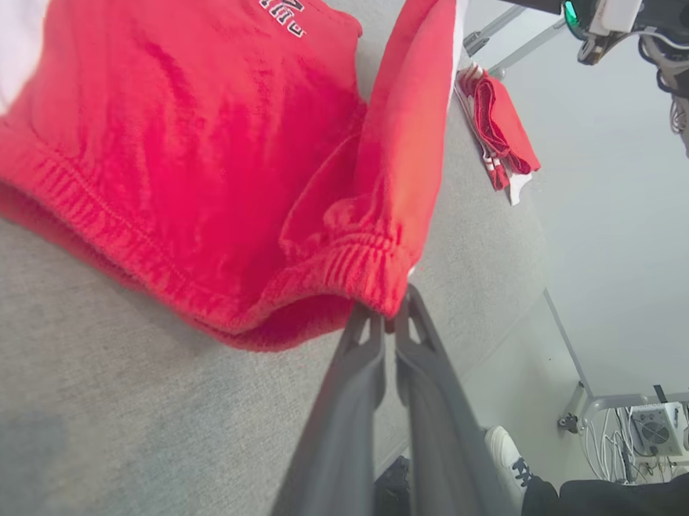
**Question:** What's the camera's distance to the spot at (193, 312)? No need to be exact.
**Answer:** The spot at (193, 312) sits about 17 cm away.

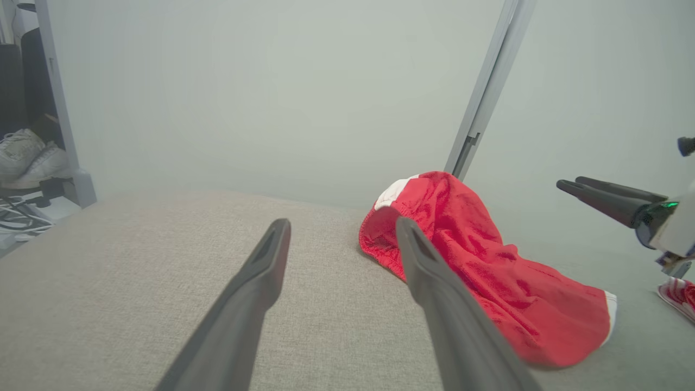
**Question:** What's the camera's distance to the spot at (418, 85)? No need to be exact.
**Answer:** The spot at (418, 85) sits about 64 cm away.

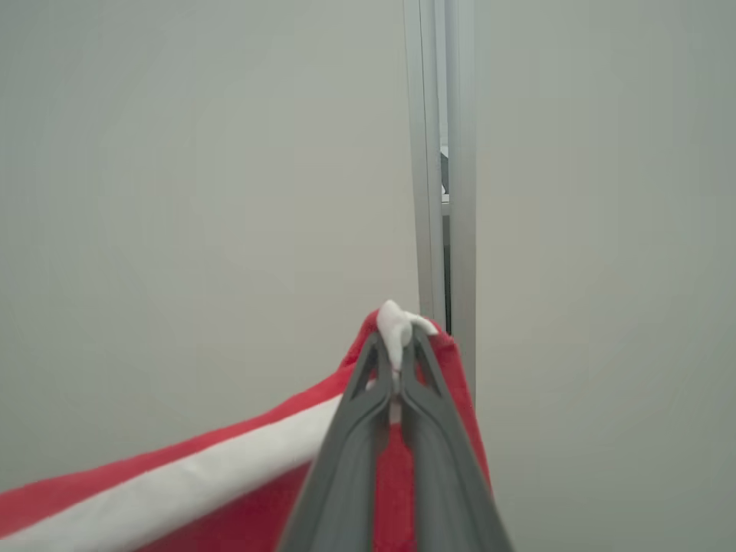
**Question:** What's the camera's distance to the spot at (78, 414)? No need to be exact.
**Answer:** The spot at (78, 414) sits about 65 cm away.

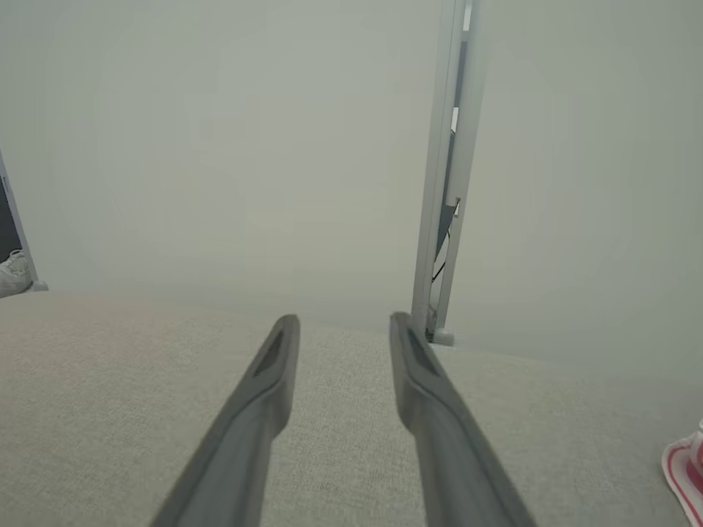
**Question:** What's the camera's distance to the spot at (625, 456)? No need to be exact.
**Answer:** The spot at (625, 456) sits about 27 cm away.

